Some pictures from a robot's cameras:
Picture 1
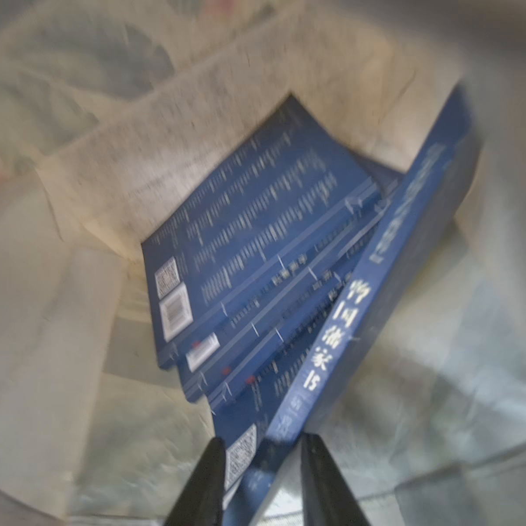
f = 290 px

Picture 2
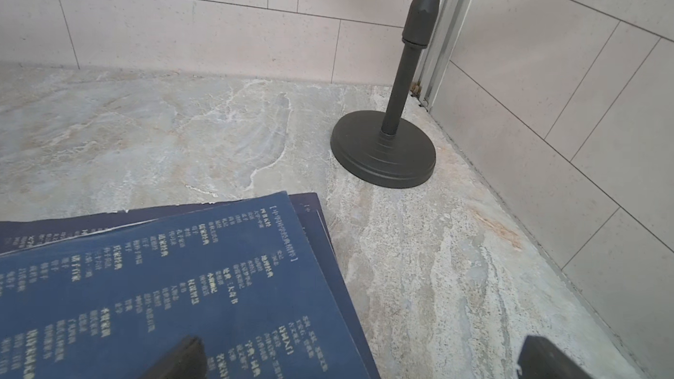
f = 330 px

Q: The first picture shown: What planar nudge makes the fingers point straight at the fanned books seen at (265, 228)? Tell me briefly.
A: Go 0 centimetres left and 3 centimetres up.
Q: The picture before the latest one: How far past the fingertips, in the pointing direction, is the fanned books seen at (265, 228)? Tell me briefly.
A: The fanned books seen at (265, 228) is 11 centimetres ahead.
